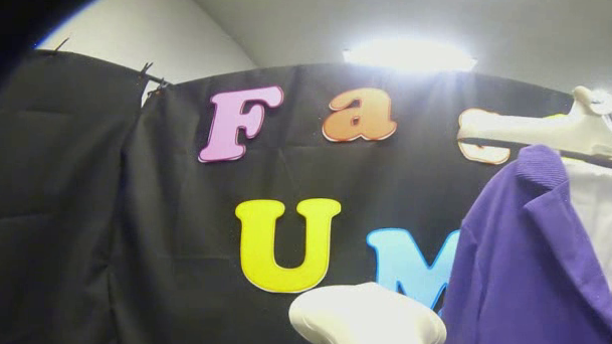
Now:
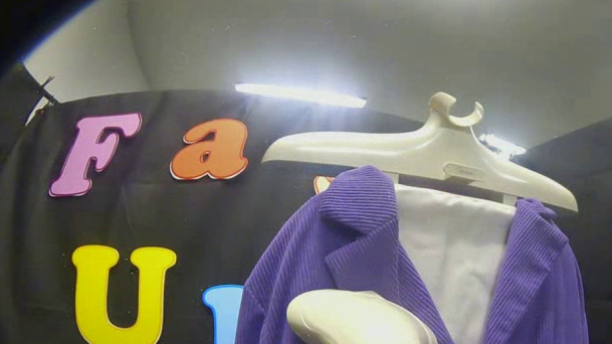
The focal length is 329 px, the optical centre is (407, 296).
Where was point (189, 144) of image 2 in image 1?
[336, 111]
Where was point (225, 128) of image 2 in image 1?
[369, 96]
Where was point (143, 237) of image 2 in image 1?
[306, 191]
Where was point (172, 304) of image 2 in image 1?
[337, 246]
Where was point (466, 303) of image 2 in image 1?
[609, 243]
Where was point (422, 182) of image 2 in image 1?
[577, 156]
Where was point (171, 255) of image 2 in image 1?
[336, 205]
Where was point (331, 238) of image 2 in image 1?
[523, 194]
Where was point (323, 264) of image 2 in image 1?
[522, 211]
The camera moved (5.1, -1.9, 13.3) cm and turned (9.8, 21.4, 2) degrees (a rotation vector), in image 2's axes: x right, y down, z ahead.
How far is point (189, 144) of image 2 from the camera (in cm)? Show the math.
Match in image 1: (336, 111)
Lens distortion: too large to triangulate
Depth by eye ≈ 64.9 cm
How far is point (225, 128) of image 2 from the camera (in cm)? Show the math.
Match in image 1: (369, 96)
Lens distortion: too large to triangulate
Depth by eye ≈ 69.7 cm
